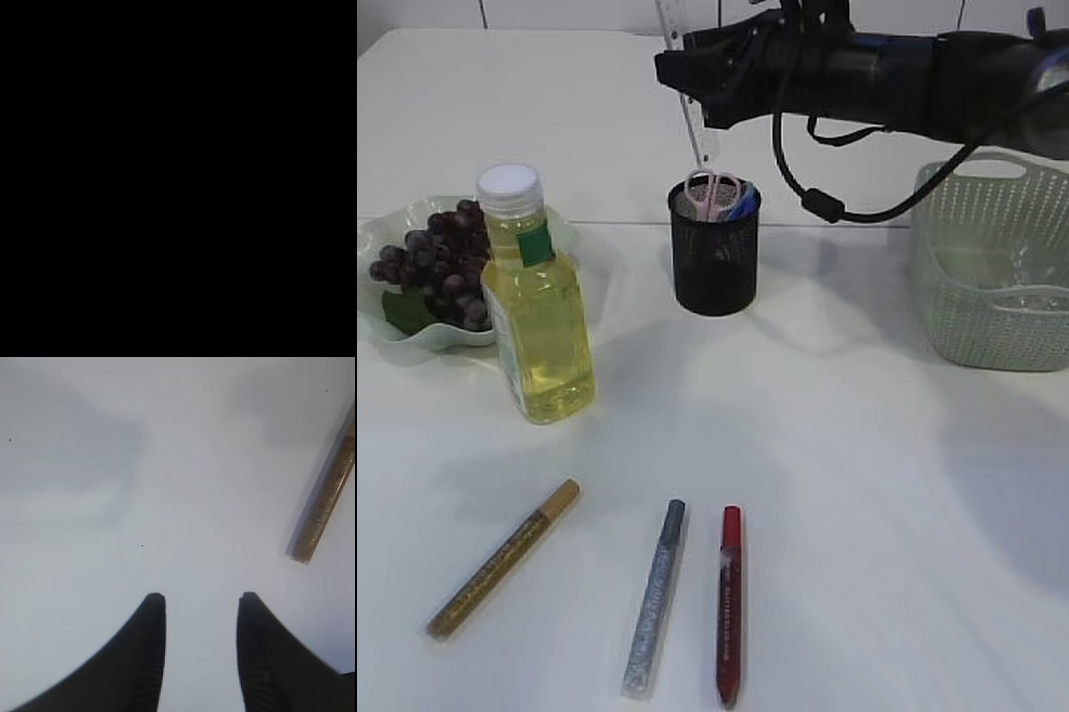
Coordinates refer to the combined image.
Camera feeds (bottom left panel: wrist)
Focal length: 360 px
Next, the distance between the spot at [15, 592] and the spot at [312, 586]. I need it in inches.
8.8 inches
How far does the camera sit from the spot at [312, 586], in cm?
28.6 centimetres
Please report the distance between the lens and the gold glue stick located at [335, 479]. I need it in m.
0.259 metres
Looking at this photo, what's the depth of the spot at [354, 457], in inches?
10.1 inches
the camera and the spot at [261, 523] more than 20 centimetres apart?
Yes
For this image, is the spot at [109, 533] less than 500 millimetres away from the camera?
Yes
